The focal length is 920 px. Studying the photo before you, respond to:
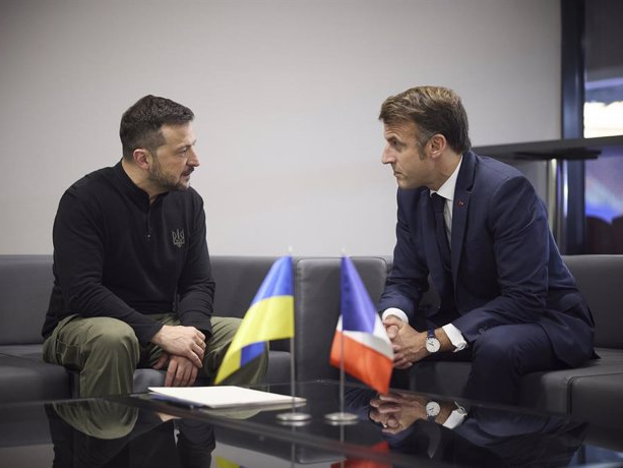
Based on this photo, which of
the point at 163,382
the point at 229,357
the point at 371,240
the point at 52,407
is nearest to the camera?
the point at 229,357

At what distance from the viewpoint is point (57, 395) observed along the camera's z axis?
2.83m

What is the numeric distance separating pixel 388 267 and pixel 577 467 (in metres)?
1.91

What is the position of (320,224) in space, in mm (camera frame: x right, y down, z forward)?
(44, -47, 4458)

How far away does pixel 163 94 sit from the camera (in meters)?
4.00

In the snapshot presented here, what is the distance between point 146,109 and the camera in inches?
122

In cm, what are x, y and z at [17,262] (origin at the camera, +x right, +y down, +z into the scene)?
(-108, 11, 335)

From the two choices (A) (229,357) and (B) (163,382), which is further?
(B) (163,382)

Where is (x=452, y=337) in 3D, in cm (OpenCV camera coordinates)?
(43, 31, 278)

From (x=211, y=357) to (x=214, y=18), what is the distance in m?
1.80

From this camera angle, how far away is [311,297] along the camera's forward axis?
10.6ft

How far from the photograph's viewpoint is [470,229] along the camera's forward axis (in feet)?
9.39

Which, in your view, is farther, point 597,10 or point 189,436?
point 597,10

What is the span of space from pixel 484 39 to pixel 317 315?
260 cm

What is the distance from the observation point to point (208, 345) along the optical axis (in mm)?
3039

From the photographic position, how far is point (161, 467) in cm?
149

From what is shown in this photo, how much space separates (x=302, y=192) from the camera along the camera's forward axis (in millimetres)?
4398

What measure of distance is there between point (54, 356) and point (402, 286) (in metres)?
1.16

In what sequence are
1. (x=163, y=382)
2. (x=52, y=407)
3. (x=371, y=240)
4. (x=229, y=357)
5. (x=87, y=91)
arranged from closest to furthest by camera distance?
1. (x=229, y=357)
2. (x=52, y=407)
3. (x=163, y=382)
4. (x=87, y=91)
5. (x=371, y=240)

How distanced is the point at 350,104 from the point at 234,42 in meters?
0.70

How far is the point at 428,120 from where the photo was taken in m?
2.91

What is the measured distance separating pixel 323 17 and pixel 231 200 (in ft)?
3.48

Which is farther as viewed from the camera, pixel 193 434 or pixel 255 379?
pixel 255 379
